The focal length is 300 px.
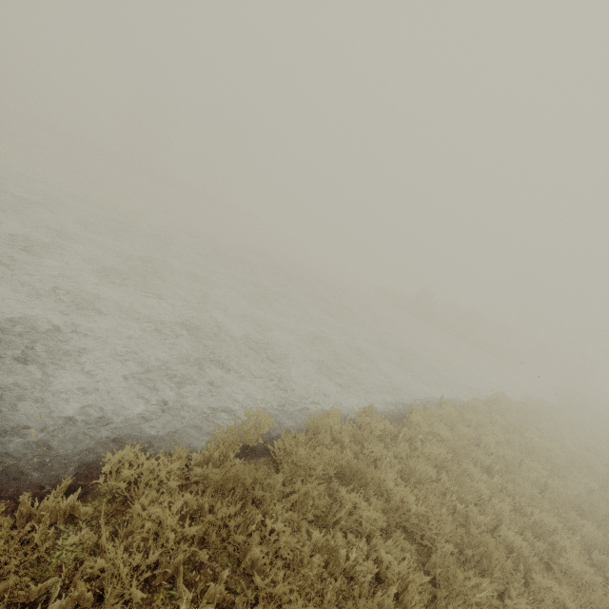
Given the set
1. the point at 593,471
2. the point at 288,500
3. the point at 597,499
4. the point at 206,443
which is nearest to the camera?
the point at 288,500

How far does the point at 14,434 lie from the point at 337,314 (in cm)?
1448

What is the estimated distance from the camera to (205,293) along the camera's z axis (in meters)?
11.3

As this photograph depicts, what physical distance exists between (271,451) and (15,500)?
3.24 m

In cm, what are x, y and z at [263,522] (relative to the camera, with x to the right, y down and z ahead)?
(-53, 282, 393)

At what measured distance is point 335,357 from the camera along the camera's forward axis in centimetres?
1102

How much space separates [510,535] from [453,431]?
3.00m

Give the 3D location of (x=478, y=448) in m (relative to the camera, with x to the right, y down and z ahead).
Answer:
(5.03, 4.18, 8.82)

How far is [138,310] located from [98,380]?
10.2 feet

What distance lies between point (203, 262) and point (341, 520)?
517 inches

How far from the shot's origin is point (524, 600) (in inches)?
158

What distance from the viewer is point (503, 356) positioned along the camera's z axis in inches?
1225

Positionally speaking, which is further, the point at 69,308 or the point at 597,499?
the point at 597,499

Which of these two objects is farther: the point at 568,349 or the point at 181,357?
the point at 568,349

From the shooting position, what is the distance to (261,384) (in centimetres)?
727

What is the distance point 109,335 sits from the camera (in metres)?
6.48

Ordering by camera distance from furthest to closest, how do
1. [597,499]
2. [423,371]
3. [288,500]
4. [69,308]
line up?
[423,371] > [597,499] > [69,308] > [288,500]

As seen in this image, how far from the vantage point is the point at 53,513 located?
298cm

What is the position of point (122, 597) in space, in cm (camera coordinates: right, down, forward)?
(-162, 261, 271)

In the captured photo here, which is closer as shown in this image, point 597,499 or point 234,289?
point 597,499

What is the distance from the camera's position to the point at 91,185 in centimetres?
2197

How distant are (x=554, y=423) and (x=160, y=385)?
1723 centimetres
